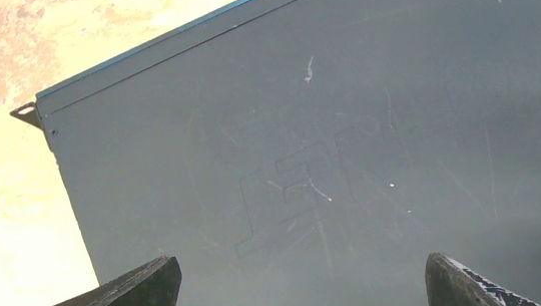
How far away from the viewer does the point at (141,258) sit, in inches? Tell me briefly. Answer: Its depth is about 11.4 inches.
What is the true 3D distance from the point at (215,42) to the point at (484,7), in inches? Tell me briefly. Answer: Estimated: 7.5 inches.
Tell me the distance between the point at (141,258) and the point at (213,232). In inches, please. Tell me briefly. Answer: Best guess: 2.0 inches.
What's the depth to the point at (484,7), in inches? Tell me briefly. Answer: I'd estimate 11.6 inches.
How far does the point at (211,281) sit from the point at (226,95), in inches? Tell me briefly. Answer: Around 5.0 inches.
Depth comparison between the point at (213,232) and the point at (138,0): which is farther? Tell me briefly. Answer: the point at (138,0)
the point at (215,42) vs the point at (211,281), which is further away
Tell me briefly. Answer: The point at (215,42), it's more distant.
